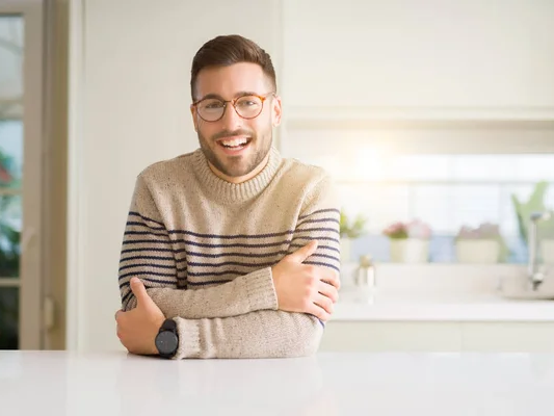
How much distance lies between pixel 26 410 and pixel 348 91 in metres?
2.25

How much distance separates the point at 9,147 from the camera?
9.69ft

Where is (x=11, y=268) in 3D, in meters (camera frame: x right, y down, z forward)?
(-1.06, 0.24, 2.94)

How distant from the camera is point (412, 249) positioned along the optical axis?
3232 mm

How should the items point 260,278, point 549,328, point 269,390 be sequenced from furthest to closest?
point 549,328
point 260,278
point 269,390

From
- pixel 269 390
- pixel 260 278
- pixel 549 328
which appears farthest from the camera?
pixel 549 328

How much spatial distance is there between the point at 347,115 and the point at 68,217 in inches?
44.9

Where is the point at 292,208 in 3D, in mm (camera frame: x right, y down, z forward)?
(33, 1, 1554)

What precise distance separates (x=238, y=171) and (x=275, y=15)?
1.27m

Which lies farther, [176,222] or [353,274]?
[353,274]

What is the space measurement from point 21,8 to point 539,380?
2.52 metres

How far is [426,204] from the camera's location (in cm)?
329

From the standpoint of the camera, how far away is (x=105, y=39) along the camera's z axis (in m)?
2.66

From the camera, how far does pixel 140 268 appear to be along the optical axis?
1.50 meters

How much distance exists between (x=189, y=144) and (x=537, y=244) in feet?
5.35

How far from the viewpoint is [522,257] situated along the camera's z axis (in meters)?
3.26

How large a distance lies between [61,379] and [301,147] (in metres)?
2.27

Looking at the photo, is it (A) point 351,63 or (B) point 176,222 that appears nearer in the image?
(B) point 176,222

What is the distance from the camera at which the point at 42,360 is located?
1243 mm

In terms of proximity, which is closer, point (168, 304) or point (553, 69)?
point (168, 304)

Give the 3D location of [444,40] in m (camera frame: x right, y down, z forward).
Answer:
(0.67, -0.67, 2.95)

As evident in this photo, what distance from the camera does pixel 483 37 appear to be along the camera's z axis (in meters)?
2.97

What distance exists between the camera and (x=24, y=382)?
3.43ft
